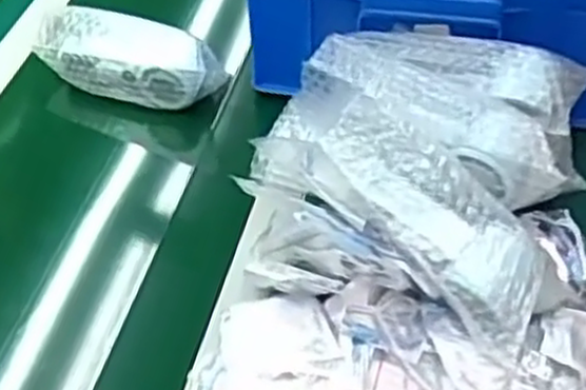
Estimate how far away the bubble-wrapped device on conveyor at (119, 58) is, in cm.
84.7
